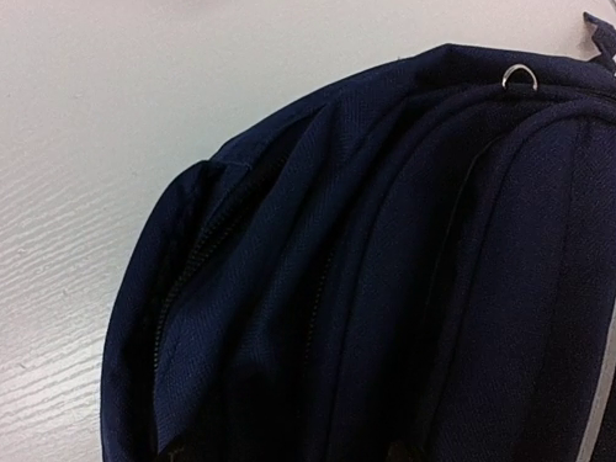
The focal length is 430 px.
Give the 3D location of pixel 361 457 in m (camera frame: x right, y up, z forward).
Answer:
(0.018, -0.072, 0.122)

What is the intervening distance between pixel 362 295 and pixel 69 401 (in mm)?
145

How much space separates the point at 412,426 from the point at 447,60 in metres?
0.149

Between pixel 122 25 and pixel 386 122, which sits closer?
pixel 386 122

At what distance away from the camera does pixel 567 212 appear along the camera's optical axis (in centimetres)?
15.9

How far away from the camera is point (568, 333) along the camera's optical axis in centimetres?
14.7

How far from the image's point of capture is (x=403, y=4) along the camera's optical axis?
8.16 inches

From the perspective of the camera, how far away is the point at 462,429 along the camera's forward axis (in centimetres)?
13.0

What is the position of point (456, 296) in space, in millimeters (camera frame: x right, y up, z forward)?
(52, -23, 142)

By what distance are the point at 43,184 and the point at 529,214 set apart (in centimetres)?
21.2

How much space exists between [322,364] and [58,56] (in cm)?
19.1

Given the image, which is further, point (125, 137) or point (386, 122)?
point (125, 137)

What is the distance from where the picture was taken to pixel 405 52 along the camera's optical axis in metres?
0.204

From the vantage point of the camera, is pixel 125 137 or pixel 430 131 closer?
pixel 430 131

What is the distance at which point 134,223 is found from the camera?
178 mm

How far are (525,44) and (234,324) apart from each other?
230 mm

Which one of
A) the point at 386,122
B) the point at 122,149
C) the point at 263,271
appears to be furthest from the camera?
the point at 122,149

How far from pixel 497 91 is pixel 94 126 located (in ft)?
0.607

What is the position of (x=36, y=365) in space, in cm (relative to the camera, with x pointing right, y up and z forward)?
(-12.7, -6.2, 16.4)

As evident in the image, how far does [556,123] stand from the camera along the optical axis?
0.551 ft

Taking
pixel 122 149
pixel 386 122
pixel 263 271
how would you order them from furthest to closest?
pixel 122 149 > pixel 386 122 > pixel 263 271

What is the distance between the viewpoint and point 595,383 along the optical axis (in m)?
0.145

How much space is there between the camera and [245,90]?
190 mm
